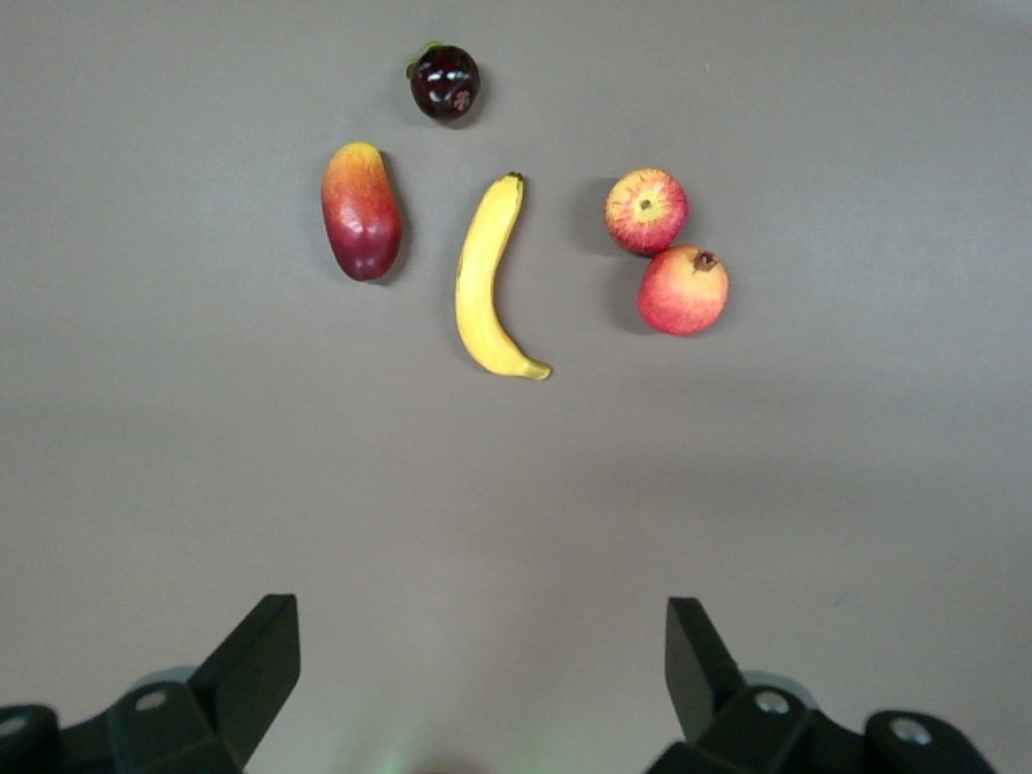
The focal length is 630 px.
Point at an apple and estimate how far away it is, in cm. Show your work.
Position in the image: (682, 297)
Endpoints: (672, 334), (695, 245)
Apparent size = √((695 - 672)² + (334 - 245)²) = 92 px
Real size ≈ 7.8 cm
Distance = focal length × real size / apparent size = 630 × 7.8 / 92 = 53.4 cm
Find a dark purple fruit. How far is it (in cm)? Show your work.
Position in the image: (442, 76)
Endpoints: (419, 109), (468, 55)
Apparent size = √((468 - 419)² + (109 - 55)²) = 73 px
Real size ≈ 6.1 cm
Distance = focal length × real size / apparent size = 630 × 6.1 / 73 = 52.6 cm
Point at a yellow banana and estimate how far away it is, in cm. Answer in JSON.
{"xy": [489, 345], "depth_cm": 58.0}
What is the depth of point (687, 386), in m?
0.612
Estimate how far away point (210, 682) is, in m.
0.115
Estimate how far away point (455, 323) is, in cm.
61.3
